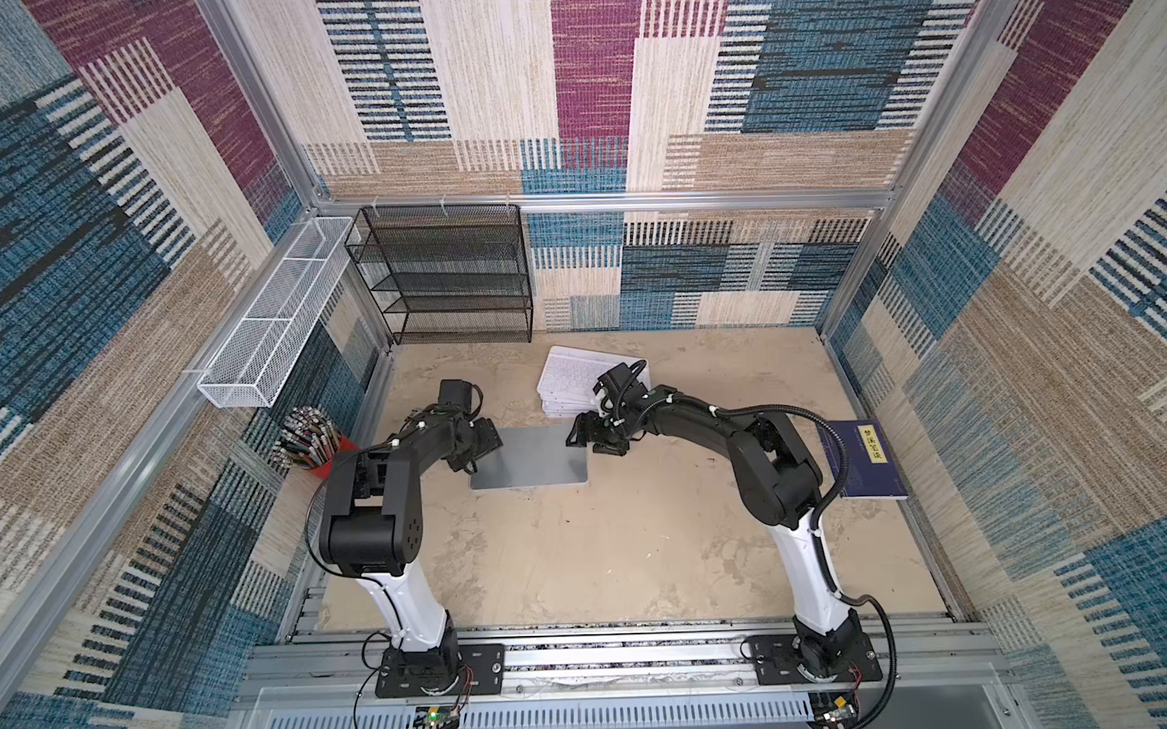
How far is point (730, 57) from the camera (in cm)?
77.0
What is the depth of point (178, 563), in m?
0.641
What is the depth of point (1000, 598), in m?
0.761
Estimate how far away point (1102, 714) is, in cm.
61.9
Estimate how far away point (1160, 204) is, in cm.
52.8
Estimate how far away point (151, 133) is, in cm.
60.2
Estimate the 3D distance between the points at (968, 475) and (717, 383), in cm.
50.6
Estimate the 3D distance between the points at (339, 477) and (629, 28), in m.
0.781
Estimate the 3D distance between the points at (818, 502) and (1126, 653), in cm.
42.3
